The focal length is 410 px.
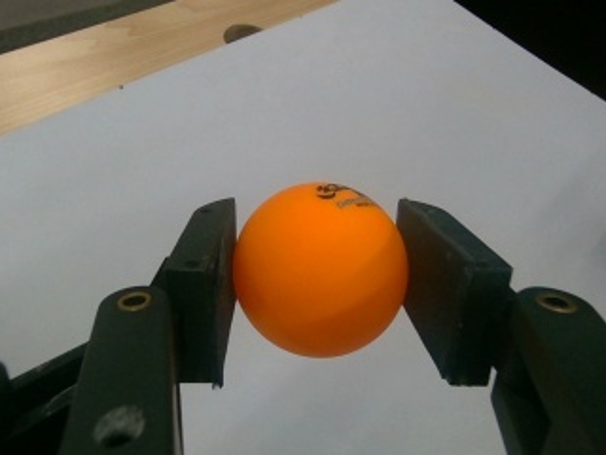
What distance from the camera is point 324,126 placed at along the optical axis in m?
0.33

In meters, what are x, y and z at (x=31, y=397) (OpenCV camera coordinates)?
(-0.042, 0.026, 0.059)

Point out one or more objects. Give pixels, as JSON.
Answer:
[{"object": "orange ping-pong ball", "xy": [319, 272]}]

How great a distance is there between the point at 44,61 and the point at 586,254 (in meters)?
0.46

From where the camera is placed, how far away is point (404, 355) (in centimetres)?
24.6

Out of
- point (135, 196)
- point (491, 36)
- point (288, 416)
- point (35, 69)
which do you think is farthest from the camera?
point (491, 36)

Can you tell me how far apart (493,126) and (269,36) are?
220mm

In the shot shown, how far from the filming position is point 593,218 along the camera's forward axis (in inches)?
13.74

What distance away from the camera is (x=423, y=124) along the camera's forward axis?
363mm

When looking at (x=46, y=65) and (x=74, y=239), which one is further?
(x=46, y=65)

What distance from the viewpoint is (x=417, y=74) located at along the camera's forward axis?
0.40 meters

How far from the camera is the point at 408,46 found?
423 millimetres

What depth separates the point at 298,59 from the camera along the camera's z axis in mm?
370

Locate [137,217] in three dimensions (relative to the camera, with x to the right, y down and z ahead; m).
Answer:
(-0.105, -0.007, 0.251)

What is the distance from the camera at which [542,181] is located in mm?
359

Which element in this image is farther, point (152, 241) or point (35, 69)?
point (35, 69)

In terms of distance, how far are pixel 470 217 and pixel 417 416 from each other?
0.16 meters

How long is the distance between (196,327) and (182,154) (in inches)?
9.09
